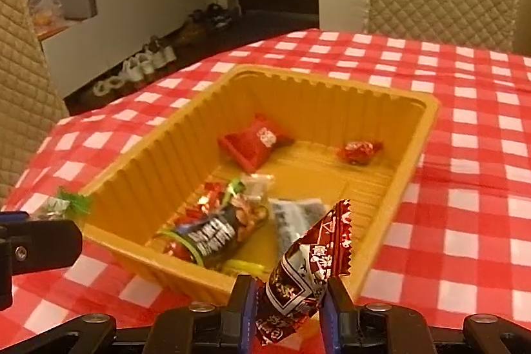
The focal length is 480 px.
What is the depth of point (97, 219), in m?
0.332
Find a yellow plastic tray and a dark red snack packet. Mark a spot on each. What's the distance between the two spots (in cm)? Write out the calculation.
Yellow plastic tray: at (153, 180), depth: about 38.3 cm
Dark red snack packet: at (250, 147), depth: about 45.1 cm
Offset in the image plane: about 8.0 cm
Depth offset = 45.1 - 38.3 = 6.8 cm
Total distance = sqrt(offset in the image plane^2 + depth offset^2) = sqrt(8.0^2 + 6.8^2) = 10.5 cm
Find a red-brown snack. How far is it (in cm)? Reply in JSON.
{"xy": [358, 151], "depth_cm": 44.1}
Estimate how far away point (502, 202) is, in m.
0.394
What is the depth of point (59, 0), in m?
2.147
